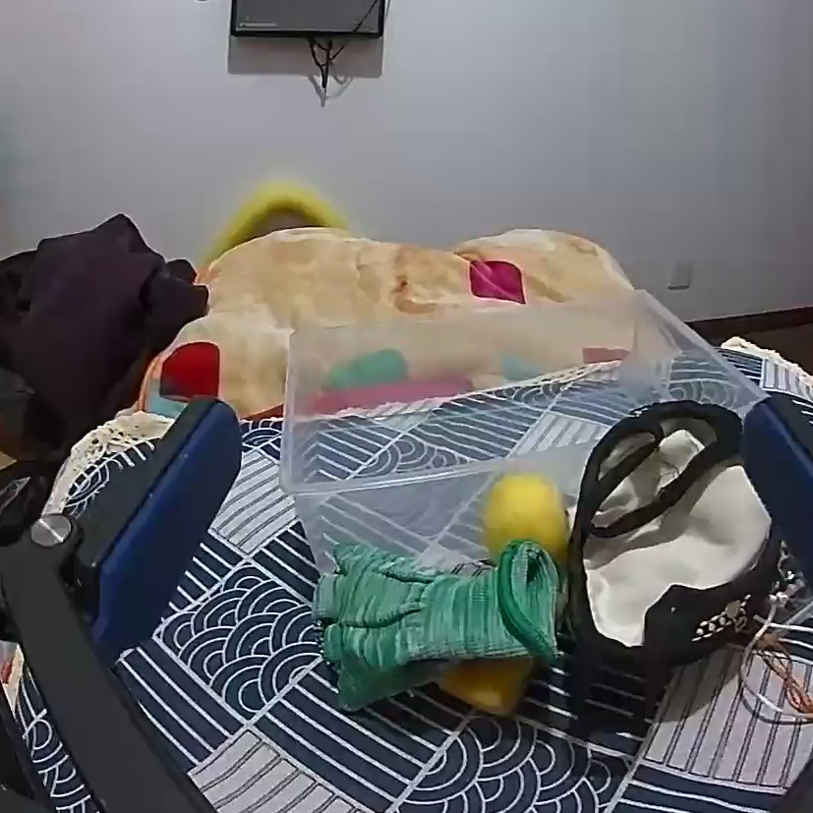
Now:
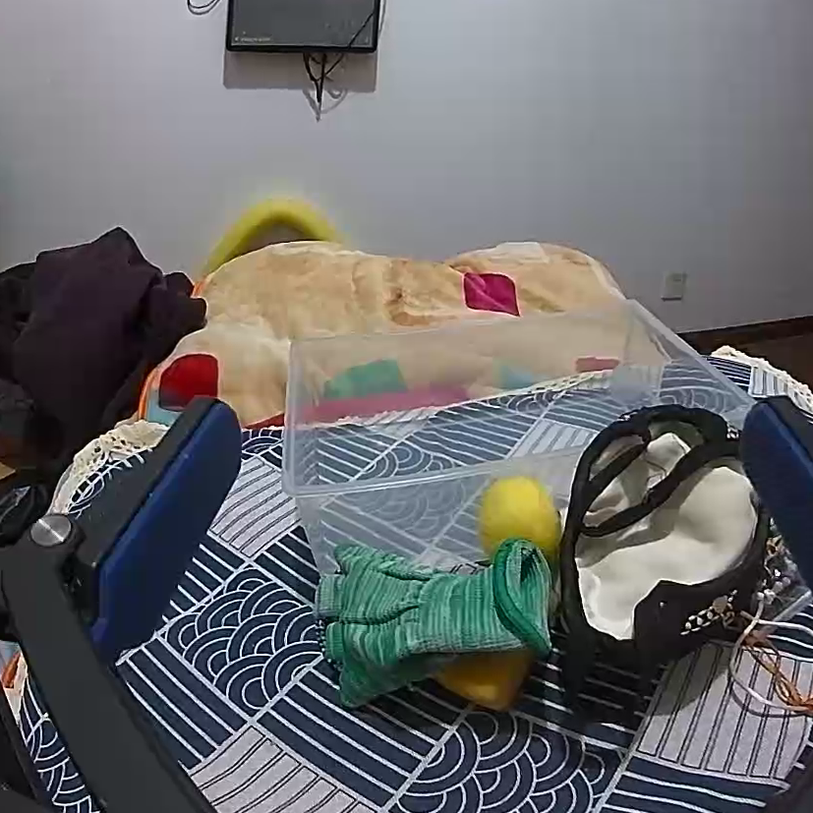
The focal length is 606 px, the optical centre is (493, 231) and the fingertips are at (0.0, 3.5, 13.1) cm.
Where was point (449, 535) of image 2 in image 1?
[453, 532]
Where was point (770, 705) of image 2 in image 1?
[781, 712]
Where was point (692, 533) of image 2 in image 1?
[705, 535]
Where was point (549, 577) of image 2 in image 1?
[555, 580]
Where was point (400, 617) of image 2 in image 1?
[401, 621]
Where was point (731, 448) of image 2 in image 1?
[740, 447]
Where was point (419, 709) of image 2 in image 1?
[420, 714]
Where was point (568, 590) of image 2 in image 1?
[576, 593]
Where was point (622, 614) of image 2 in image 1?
[632, 619]
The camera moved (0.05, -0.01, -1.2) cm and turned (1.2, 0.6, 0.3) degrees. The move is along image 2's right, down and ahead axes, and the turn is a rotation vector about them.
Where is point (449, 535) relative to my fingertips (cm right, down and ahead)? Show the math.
Same point in image 1: (453, 532)
Lens distortion: noticeable, but triangulation still works here
Without the rotation = (453, 532) rotated by (-1.2, -0.6, -0.3) degrees = (448, 548)
Disparity in y = 548 - 535 = 13 px
Pixels from centre = 548 - 231 = 317 px
Depth = (focal length * move down - pixels from centre * move ahead) / disparity = (606 * (-0.01) - 317 * (-1.2)) / 13 = (-6.06 - (-380.4)) / 13 = 374.34 / 13 = 28.8 cm
Right of the camera ~ -2.3 cm
Down from the camera ~ 15.9 cm
Offset = (right, down, depth) - fingertips = (-2.3, 15.9, 28.8) - (0.0, 3.5, 13.1) = (-2.3, 12.4, 15.7) cm
Is that point where the fingertips would close? no
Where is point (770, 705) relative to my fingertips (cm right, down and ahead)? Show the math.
Same point in image 1: (781, 712)
Lens distortion: too large to triangulate
Estimated depth ~ 18.7 cm
Right of the camera ~ 12.4 cm
Down from the camera ~ 21.3 cm
Offset = (right, down, depth) - fingertips = (12.4, 21.3, 18.7) - (0.0, 3.5, 13.1) = (12.4, 17.8, 5.6) cm
Is that point where the fingertips would close? no
